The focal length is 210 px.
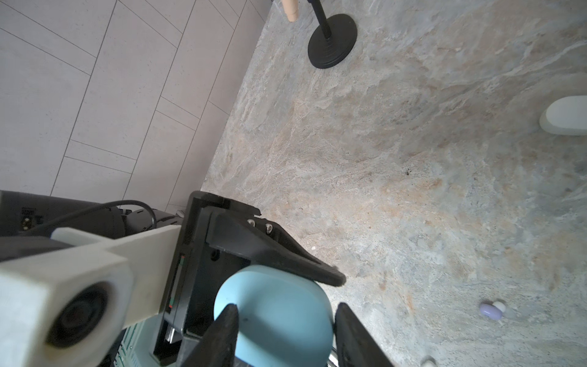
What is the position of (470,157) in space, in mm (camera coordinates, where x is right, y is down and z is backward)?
(291, -59, -317)

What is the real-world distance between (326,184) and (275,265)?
34.5cm

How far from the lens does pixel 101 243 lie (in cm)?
8.7

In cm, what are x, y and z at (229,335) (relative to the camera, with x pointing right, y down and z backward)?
(-2.0, 4.9, -7.8)

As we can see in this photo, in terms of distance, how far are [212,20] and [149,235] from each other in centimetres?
68.7

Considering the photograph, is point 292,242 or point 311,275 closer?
point 311,275

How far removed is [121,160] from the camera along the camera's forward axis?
537 mm

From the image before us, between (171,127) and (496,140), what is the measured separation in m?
0.712

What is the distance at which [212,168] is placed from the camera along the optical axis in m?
0.644

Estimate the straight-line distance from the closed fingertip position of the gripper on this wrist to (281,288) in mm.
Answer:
11

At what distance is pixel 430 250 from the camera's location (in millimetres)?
324

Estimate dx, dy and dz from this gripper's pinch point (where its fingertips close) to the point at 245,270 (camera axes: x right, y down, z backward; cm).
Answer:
(-1.8, -1.7, -0.8)

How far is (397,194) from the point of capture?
36.2cm

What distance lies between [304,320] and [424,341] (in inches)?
13.28

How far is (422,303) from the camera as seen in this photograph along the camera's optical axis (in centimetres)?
31.8

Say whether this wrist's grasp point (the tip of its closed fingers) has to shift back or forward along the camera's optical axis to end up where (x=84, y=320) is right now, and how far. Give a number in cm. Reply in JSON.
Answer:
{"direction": "back", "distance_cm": 2.6}

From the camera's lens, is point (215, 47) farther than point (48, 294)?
Yes

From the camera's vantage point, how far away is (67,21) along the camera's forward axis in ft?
1.310

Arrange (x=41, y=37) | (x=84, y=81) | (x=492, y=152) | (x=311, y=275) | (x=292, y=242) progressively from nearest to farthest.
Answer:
(x=311, y=275) → (x=292, y=242) → (x=492, y=152) → (x=41, y=37) → (x=84, y=81)

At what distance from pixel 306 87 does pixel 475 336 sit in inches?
20.82

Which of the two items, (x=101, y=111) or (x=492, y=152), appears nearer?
(x=492, y=152)

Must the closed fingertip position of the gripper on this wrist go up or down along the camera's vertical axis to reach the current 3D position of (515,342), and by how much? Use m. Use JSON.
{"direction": "down", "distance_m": 0.121}

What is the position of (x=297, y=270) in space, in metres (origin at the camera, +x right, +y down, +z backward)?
(0.008, 0.036, -0.108)

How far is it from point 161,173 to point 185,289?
0.601m

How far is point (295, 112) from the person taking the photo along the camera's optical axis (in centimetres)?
51.1

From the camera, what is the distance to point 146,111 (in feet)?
1.770

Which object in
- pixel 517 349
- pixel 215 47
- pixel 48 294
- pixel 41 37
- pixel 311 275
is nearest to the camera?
pixel 48 294
